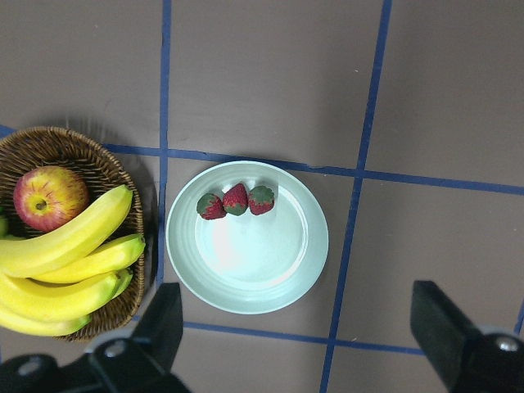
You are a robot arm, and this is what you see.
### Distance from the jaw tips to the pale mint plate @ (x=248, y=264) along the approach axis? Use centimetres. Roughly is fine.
31

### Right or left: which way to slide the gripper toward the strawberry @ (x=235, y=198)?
left

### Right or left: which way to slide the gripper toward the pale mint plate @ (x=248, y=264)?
left

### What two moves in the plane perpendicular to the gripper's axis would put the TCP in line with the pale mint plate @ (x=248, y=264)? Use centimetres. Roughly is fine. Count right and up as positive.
-4, -12

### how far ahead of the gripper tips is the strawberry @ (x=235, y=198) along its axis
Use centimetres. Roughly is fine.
28

